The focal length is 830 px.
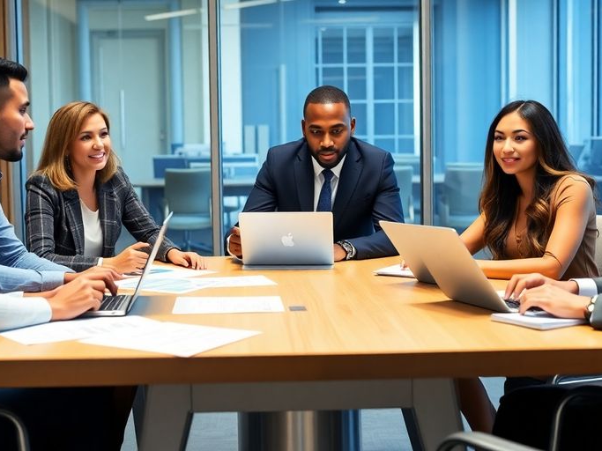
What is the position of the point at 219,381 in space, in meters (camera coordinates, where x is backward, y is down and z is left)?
(-1.46, 0.28, 0.14)

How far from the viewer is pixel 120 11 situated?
572 centimetres

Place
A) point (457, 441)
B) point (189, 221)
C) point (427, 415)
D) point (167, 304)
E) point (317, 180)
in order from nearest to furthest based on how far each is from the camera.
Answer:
1. point (457, 441)
2. point (427, 415)
3. point (167, 304)
4. point (317, 180)
5. point (189, 221)

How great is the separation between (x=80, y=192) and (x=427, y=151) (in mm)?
2953

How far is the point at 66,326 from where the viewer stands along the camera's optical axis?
175 centimetres

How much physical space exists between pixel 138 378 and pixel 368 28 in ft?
15.4

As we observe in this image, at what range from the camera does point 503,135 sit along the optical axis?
2849mm

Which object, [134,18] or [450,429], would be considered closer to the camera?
[450,429]

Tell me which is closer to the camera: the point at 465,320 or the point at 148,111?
the point at 465,320

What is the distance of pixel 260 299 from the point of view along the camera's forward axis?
213 cm

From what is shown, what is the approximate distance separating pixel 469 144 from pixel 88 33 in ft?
9.08

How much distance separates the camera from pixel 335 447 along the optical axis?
90.9 inches

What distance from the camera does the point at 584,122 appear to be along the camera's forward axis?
5.94 meters

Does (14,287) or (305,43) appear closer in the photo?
(14,287)

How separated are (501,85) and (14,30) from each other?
340cm

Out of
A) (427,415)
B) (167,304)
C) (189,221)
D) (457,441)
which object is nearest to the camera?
(457,441)

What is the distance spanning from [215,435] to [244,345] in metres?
2.10

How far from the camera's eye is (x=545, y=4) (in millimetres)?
5879

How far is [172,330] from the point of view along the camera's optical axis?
5.53 feet

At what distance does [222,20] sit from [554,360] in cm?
461

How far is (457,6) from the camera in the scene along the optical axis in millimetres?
5778

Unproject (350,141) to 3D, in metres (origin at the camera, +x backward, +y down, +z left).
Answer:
(-3.74, -0.38, -0.22)

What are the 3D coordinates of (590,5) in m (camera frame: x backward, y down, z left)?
(-5.91, -1.56, -2.05)
